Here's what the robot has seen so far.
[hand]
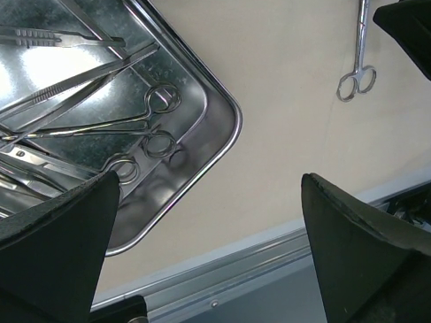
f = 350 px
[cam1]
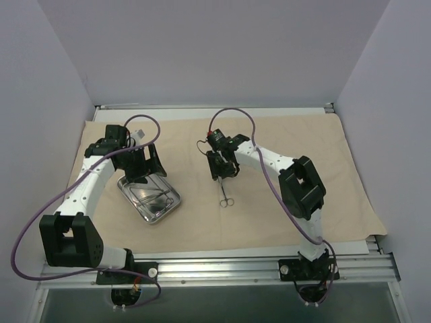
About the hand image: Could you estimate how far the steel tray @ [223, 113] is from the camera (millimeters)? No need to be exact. It's 280mm away.
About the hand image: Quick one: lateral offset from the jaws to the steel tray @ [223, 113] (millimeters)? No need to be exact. About 4mm right, I think.
